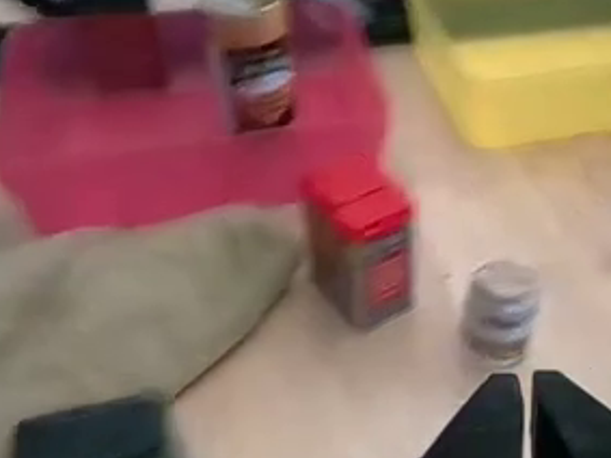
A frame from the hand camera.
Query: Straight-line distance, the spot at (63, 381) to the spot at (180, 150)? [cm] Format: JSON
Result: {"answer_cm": 15.8}
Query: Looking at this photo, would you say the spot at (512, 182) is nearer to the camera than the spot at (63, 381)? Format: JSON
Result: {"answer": false}
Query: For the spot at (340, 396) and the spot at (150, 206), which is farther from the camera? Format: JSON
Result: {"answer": "spot at (150, 206)"}
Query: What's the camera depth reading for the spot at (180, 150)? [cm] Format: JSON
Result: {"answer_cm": 46.9}
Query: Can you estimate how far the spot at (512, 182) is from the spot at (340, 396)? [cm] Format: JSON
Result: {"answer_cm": 22.5}
